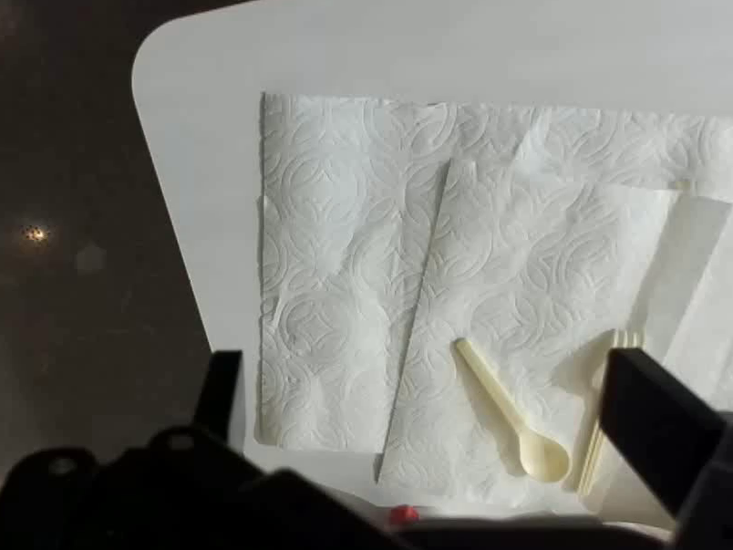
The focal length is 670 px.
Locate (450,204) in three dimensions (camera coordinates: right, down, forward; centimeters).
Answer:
(5.5, -4.7, 45.7)

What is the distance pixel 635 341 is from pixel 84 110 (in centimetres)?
101.7

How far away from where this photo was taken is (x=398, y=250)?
470mm

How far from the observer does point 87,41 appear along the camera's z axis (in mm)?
1109

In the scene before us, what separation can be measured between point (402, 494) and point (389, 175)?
10.64 inches

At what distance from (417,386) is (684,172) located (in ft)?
0.750

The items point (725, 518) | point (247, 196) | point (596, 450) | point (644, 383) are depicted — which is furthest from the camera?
point (596, 450)

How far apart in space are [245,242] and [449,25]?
0.192 m

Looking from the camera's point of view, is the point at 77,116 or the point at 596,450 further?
the point at 77,116

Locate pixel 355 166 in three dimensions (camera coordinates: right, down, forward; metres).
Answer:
(-0.008, -0.072, 0.447)

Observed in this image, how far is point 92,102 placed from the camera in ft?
3.781

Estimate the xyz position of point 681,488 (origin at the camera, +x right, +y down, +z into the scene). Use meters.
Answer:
(0.060, 0.041, 0.135)

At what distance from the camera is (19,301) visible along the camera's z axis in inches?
51.23

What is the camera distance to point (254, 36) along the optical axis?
41.4cm

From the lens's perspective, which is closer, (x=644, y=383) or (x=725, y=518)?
(x=725, y=518)

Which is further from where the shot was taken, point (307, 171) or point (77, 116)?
point (77, 116)

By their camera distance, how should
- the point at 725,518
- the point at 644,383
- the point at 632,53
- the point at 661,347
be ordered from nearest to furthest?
the point at 725,518 < the point at 644,383 < the point at 632,53 < the point at 661,347

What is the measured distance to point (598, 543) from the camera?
0.095 m

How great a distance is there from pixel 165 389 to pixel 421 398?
1005 mm

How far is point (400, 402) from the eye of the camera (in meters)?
0.518

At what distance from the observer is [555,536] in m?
0.096

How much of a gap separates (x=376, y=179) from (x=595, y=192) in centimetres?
14.1

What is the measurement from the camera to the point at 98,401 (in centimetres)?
140.0
